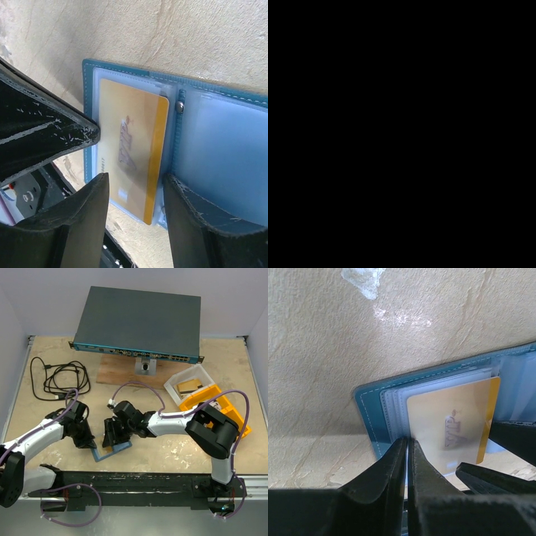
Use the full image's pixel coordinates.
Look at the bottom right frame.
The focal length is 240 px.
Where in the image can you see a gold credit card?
(453, 416)

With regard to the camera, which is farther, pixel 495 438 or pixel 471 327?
pixel 495 438

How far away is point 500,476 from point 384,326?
0.100 m

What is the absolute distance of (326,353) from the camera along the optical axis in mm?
105

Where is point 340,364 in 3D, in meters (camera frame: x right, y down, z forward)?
(-0.028, -0.017, 0.110)

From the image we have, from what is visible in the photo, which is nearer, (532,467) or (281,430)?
(281,430)

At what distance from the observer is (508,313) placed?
0.381 feet

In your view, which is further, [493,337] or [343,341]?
[493,337]

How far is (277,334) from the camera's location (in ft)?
0.310

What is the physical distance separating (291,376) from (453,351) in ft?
0.255

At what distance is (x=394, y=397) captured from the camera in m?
0.125

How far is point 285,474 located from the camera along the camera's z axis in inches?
5.96

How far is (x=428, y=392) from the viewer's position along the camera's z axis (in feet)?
0.416

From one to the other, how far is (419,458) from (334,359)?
0.189 ft

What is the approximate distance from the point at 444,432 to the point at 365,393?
0.186ft

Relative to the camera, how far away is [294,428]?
129 millimetres

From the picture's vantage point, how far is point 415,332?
0.361ft

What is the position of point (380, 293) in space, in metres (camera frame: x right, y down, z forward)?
(-0.008, -0.042, 0.094)
